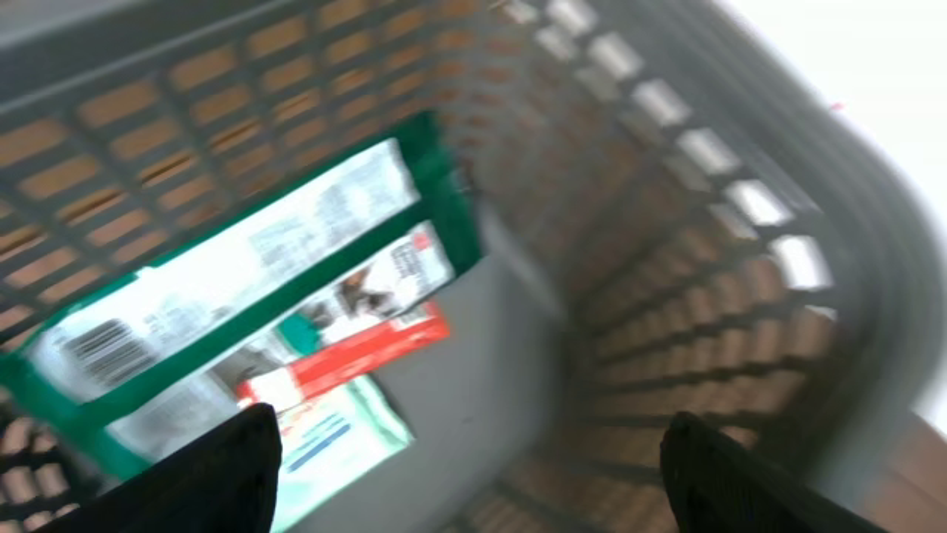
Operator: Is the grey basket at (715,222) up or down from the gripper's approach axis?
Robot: down
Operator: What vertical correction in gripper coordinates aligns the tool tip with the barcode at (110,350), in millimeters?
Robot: 88 mm down
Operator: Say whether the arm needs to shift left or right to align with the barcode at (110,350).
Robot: left
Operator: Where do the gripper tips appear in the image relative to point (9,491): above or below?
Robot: above
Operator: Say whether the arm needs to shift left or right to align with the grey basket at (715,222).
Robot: right
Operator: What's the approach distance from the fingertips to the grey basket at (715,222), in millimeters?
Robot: 172 mm
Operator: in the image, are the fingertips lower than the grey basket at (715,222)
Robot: yes
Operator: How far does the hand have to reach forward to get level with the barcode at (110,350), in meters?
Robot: 0.149 m
